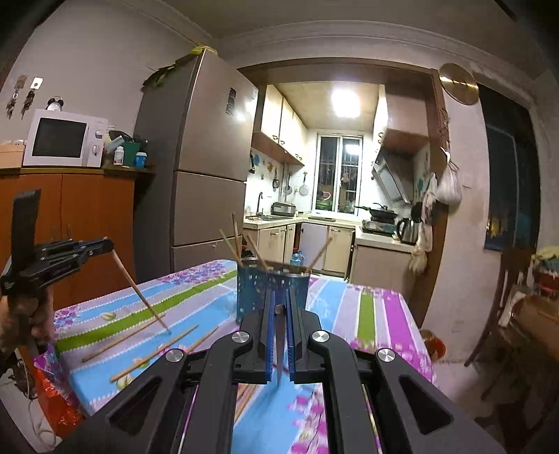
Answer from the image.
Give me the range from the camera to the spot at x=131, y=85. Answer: around 0.95 m
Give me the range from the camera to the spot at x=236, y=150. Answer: around 1.21 m
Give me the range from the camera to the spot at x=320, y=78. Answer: around 1.45 m
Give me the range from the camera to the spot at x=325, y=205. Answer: around 3.59 m
